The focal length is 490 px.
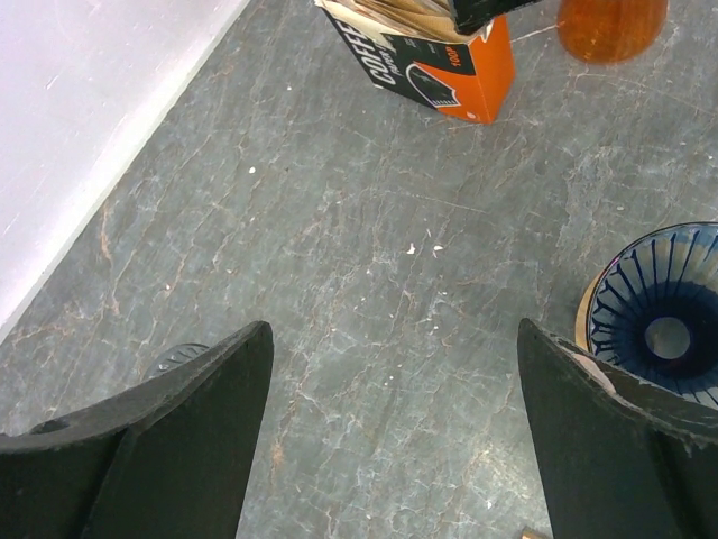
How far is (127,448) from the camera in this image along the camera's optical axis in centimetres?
7.2

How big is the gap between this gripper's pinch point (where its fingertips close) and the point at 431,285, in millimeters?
295

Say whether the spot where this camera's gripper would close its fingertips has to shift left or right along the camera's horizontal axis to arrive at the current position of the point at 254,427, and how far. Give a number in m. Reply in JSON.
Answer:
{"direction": "left", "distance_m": 0.038}

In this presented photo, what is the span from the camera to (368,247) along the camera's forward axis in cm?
46.8

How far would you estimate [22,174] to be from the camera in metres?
0.56

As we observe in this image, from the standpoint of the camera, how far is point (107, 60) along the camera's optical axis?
54.2 centimetres

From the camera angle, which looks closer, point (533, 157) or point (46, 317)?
point (533, 157)

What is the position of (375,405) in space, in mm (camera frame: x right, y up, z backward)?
(16, -123, -439)

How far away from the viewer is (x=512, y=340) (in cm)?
40.4

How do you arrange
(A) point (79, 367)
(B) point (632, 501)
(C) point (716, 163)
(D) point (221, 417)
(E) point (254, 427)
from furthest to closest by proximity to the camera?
(A) point (79, 367) > (C) point (716, 163) > (E) point (254, 427) > (D) point (221, 417) > (B) point (632, 501)

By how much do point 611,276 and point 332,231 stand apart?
31.0 cm

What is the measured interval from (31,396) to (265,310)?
32.0 centimetres

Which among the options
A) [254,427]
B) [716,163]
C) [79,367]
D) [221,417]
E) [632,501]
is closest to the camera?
[632,501]

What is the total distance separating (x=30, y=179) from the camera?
0.56 metres

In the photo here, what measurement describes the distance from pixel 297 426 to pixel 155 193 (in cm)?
31.6

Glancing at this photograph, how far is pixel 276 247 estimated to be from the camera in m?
0.51

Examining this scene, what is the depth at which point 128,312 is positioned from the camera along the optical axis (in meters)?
0.56

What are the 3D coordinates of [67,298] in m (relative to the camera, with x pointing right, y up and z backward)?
(-0.343, -0.034, -0.601)

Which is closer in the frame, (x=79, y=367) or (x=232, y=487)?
(x=232, y=487)

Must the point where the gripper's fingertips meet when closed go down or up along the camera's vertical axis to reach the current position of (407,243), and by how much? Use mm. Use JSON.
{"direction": "up", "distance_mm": 44}

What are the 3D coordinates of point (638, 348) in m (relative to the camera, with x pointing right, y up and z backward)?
(0.153, -0.043, -0.252)

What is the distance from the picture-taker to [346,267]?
1.552 ft

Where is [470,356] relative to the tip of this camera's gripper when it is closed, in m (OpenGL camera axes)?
(0.087, -0.056, -0.266)

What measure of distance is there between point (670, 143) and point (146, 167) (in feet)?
1.80

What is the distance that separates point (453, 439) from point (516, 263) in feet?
0.53

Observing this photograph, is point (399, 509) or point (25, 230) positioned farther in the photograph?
point (25, 230)

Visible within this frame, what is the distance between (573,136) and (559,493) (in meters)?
0.38
